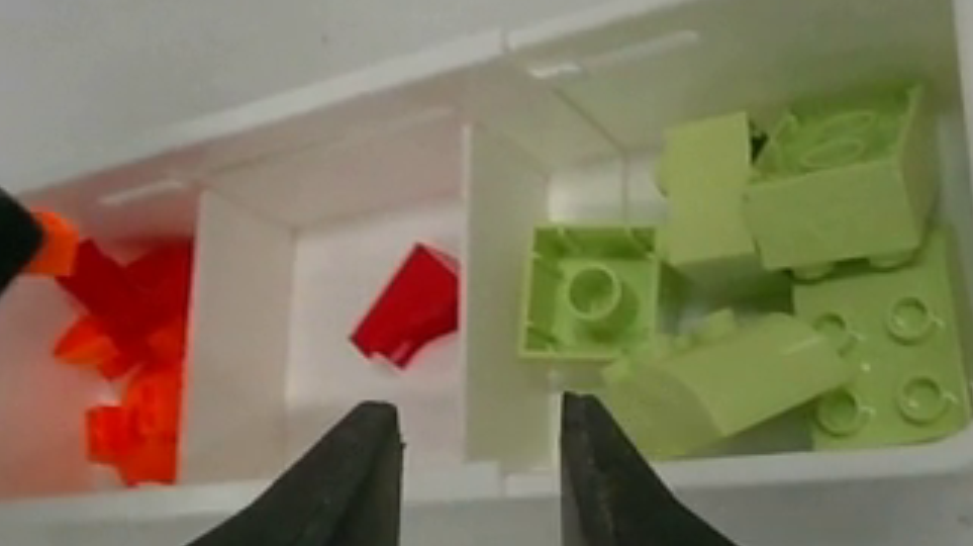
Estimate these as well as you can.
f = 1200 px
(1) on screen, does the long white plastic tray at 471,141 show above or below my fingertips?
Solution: above
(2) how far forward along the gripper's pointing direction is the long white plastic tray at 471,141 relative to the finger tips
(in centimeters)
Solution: 12.0cm
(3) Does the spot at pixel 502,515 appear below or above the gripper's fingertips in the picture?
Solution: below
